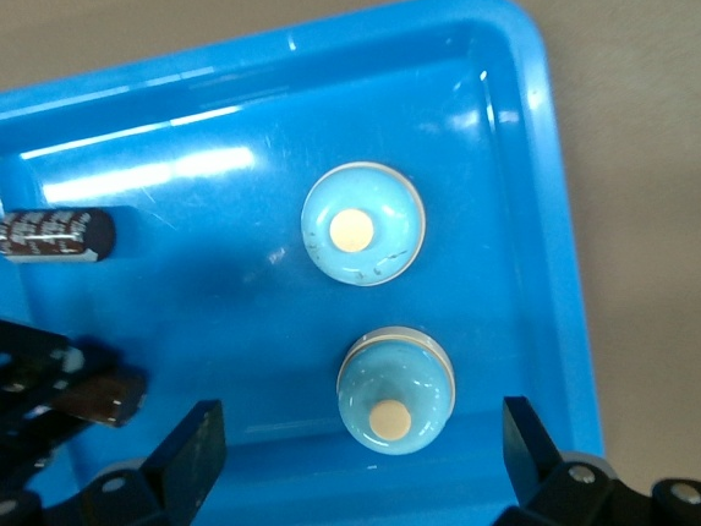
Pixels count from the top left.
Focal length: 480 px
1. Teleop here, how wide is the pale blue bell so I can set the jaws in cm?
6.1cm
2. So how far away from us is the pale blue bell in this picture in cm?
22.7cm
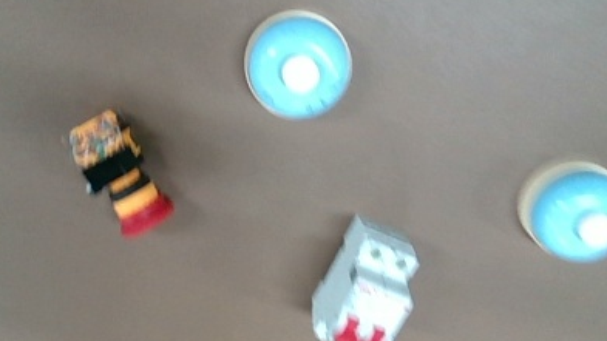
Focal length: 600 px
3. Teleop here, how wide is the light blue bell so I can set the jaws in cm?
6.1cm
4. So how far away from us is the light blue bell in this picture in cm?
33.3cm
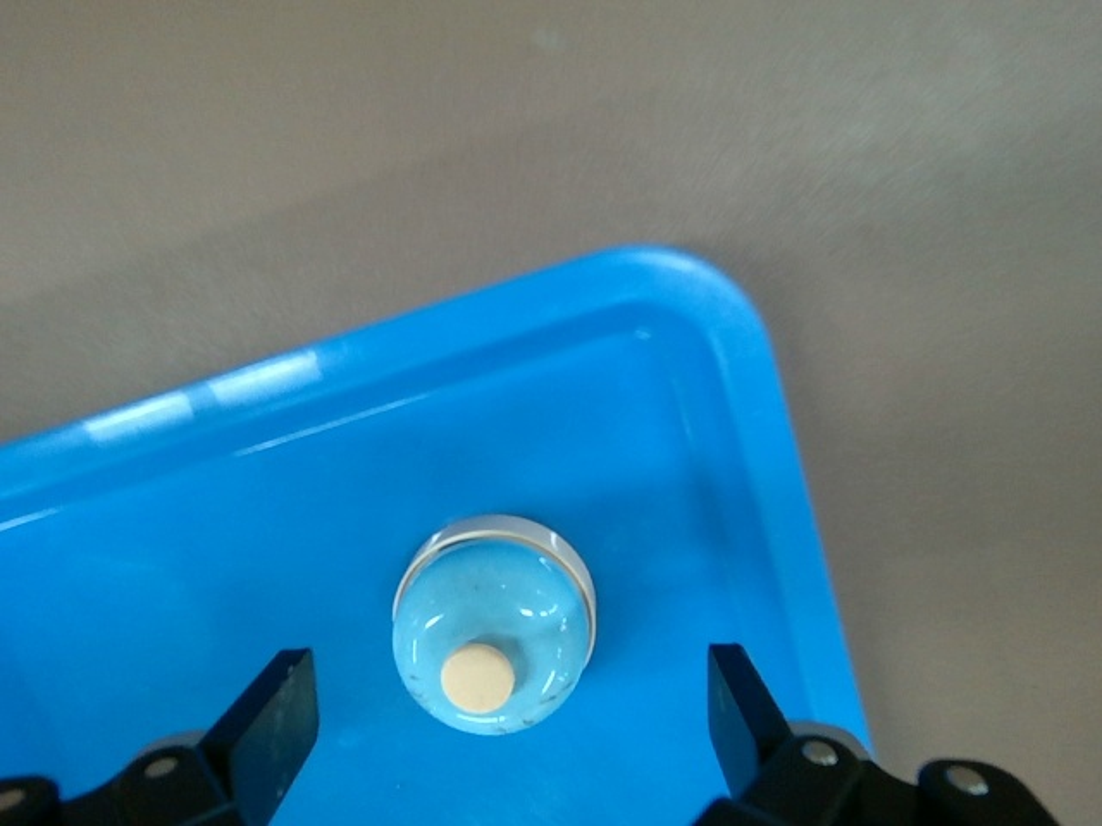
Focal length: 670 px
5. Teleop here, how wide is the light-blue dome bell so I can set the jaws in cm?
6.1cm
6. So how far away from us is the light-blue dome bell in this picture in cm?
18.4cm
